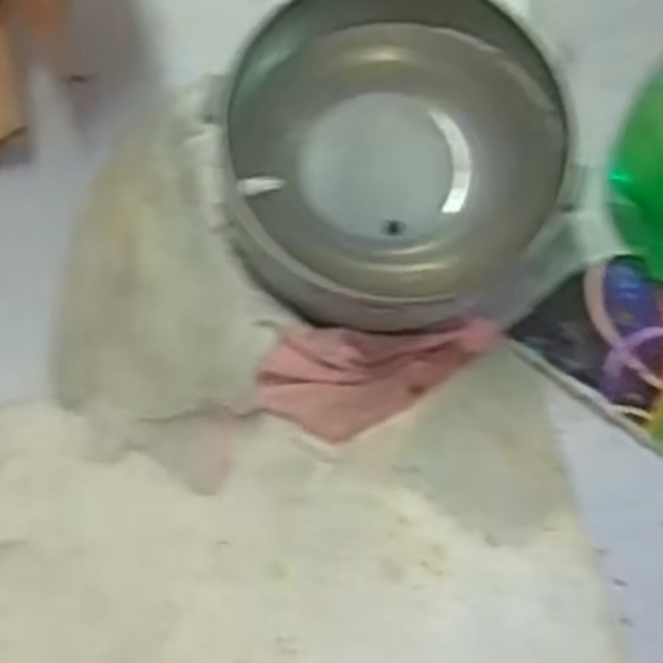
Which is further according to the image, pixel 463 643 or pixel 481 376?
pixel 481 376

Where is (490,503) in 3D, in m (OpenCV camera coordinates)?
(0.067, 0.074, 0.445)

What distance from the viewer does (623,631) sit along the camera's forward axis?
0.430 meters

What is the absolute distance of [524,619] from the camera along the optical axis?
427mm

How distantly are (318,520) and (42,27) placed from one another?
0.286 meters

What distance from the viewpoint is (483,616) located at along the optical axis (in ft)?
1.396

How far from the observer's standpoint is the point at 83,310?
0.452 meters

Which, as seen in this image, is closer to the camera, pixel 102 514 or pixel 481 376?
pixel 102 514

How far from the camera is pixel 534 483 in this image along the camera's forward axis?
45.1 cm

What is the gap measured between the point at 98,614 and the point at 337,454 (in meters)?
0.121

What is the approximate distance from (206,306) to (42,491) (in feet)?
0.343

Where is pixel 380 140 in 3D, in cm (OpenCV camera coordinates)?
(2.0, -8.2, 48.0)

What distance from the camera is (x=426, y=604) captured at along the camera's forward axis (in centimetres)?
42.3

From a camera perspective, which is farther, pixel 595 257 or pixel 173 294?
pixel 595 257

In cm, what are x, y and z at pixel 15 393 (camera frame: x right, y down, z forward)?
(-13.7, 2.7, 44.0)

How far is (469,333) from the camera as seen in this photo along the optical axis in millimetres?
468

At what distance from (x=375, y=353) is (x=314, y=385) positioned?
0.099 ft

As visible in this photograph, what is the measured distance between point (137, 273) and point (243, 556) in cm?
13.2

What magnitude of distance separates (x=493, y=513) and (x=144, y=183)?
0.695 ft

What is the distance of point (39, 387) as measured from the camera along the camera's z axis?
441 mm

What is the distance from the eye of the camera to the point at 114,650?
40.0 cm
